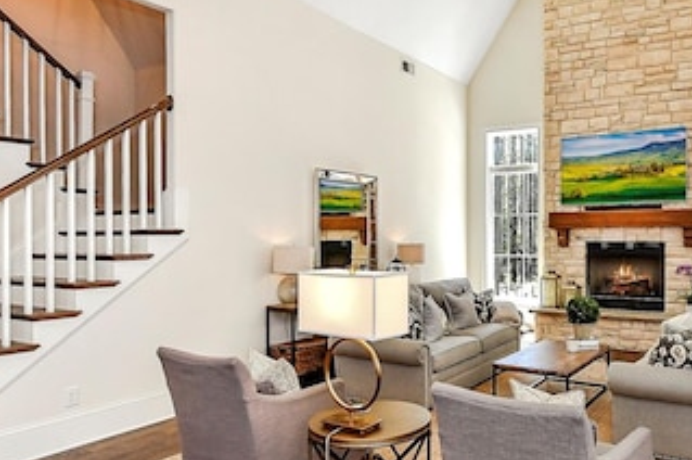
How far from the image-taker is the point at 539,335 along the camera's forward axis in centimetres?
716

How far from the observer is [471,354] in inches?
201

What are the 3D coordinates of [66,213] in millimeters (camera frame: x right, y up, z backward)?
(-2144, 124, -5510)

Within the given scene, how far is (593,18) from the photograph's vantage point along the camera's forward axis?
7.11 metres

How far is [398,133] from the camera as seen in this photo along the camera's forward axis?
748cm

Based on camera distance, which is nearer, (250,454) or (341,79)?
(250,454)

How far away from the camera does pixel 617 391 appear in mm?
3489

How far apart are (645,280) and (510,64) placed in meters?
3.61

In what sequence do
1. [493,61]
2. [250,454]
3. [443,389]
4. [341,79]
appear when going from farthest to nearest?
[493,61], [341,79], [250,454], [443,389]

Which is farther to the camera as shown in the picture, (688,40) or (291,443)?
(688,40)

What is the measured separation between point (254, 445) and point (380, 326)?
38.9 inches

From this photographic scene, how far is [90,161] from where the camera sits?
15.3 ft

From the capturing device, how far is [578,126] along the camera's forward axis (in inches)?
284

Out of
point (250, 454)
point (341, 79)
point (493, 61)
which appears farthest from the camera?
point (493, 61)

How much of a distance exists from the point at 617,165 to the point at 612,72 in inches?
44.0

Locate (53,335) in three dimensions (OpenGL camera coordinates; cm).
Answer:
(-178, -67, -439)

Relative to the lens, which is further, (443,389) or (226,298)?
(226,298)

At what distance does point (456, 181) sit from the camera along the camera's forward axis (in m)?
8.59

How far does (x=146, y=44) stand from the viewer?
6.81 metres

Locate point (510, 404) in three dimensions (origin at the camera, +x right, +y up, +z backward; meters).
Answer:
(0.56, -0.59, -2.04)

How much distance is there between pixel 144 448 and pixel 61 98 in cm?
324

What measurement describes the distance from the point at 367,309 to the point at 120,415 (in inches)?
114

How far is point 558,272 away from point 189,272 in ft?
14.2
